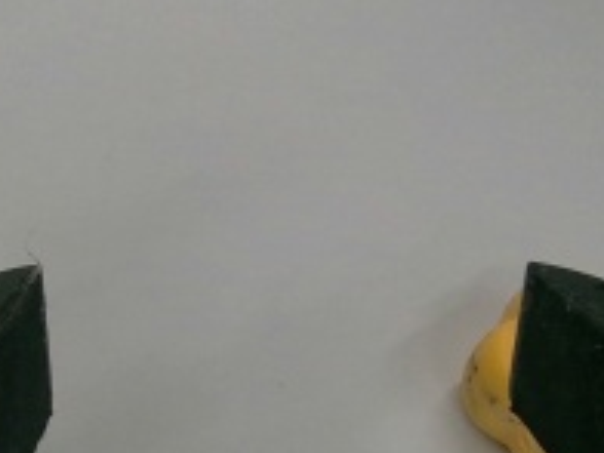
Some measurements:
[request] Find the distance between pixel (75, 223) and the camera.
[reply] 22.9 centimeters
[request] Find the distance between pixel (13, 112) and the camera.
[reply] 25.9 centimeters
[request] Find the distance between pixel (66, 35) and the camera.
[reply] 29.5 centimeters
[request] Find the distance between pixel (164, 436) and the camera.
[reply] 18.5 centimeters
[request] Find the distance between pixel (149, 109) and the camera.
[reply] 27.1 centimeters
